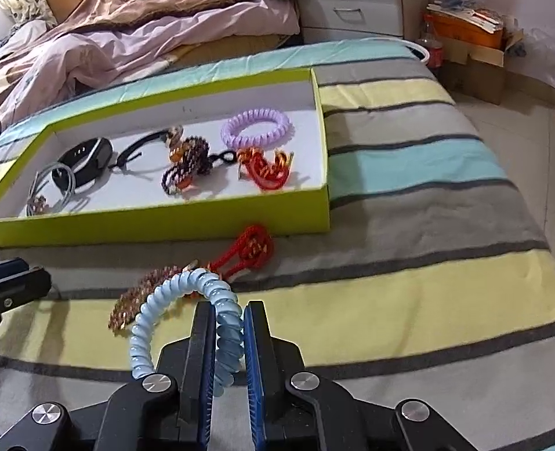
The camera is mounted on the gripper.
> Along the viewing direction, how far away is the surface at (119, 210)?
0.191 meters.
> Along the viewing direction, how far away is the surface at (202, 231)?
0.204 meters.
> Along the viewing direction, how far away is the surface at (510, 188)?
0.198 meters.
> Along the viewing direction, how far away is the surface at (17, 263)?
0.189 meters.
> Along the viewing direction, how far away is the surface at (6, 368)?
0.159 meters.
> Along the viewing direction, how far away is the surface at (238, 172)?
0.243 meters.
